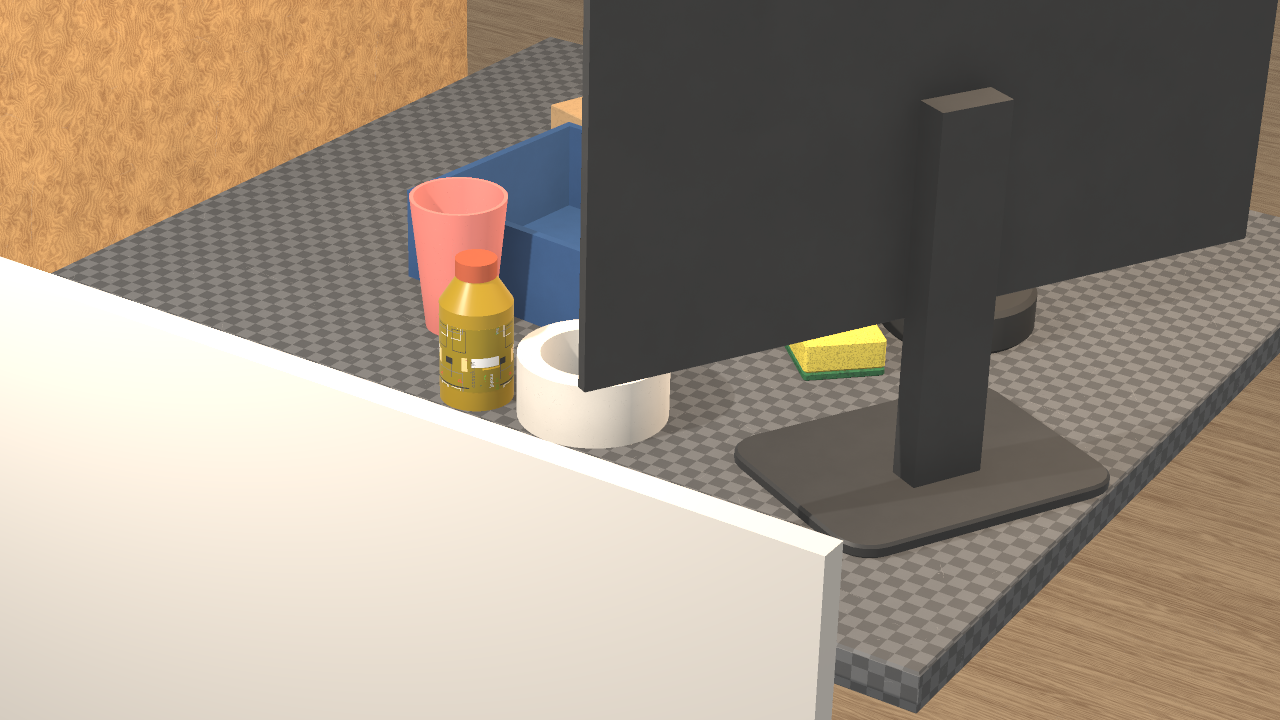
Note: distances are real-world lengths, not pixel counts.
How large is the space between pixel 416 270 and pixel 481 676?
1.855 ft

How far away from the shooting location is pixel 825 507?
1756mm

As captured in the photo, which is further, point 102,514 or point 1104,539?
point 1104,539

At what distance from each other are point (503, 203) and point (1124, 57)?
0.477 m

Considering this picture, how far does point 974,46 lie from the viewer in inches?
66.39

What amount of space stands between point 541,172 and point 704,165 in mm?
569

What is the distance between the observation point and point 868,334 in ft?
6.385

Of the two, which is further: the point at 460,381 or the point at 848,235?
the point at 460,381

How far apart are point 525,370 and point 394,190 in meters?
0.446

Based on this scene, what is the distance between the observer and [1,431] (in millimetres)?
1756

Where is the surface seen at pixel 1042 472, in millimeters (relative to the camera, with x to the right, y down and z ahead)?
(275, 77, 1806)

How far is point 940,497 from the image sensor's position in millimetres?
1771

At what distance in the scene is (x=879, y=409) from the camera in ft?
6.179

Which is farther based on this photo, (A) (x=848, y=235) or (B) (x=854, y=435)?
(B) (x=854, y=435)

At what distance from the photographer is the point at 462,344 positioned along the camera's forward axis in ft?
6.120

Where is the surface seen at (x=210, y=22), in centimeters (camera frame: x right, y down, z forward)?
(-37.9, -29.8, 233.3)

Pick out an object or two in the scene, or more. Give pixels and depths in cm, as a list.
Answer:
- bottle (476, 335): 186.1 cm

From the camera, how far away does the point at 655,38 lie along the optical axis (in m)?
1.563
